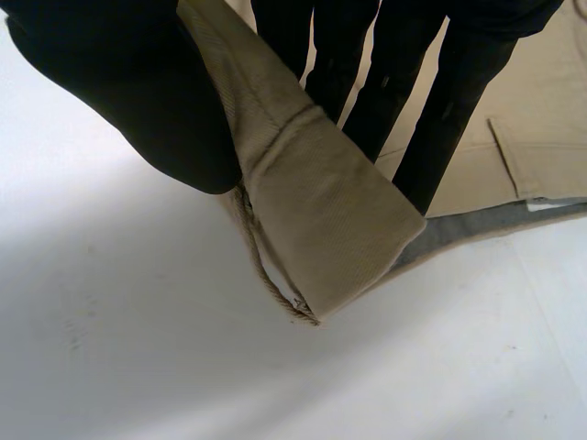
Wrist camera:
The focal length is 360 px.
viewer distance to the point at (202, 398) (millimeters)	161
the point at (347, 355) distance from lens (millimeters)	173
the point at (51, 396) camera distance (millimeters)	154
